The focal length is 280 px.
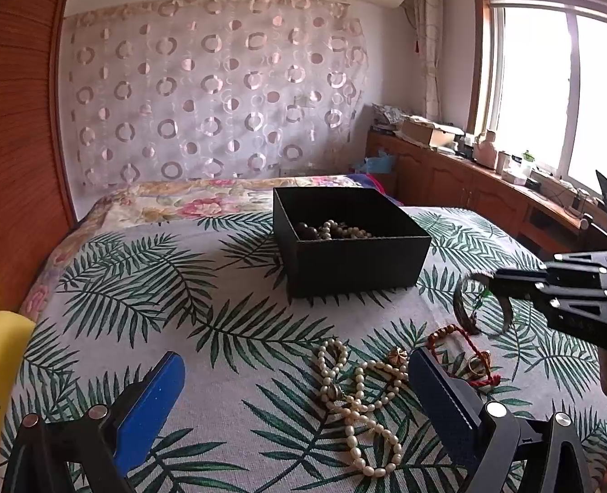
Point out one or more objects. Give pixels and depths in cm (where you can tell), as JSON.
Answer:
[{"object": "red cord bracelet", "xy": [474, 360]}, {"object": "wooden cabinet", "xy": [479, 183], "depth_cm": 128.6}, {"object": "black box", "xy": [357, 256], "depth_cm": 22.5}, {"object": "open metal cuff bangle", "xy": [463, 310]}, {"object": "pearl necklace", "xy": [361, 410]}, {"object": "floral quilt", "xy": [190, 205], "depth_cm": 112.9}]

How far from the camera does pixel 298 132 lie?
2040 mm

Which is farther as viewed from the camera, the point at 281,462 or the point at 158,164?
the point at 158,164

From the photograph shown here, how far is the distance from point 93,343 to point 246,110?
2007 millimetres

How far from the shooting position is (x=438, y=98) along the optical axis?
1817 millimetres

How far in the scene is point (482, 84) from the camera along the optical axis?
1.458m

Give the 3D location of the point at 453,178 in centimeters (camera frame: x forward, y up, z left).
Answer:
(146.4, 42.3, -89.3)

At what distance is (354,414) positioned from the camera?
0.139 m

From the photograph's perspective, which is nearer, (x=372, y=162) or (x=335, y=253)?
(x=335, y=253)

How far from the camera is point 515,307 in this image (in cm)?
24.3

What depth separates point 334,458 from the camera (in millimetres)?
120

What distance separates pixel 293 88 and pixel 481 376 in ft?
7.001

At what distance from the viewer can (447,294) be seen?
256 millimetres

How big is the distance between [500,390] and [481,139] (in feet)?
5.911

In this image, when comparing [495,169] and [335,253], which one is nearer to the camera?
[335,253]

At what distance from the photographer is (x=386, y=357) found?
0.611ft

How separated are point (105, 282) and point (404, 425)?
0.294 m

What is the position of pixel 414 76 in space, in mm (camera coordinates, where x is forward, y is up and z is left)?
(1907, 1467, -935)
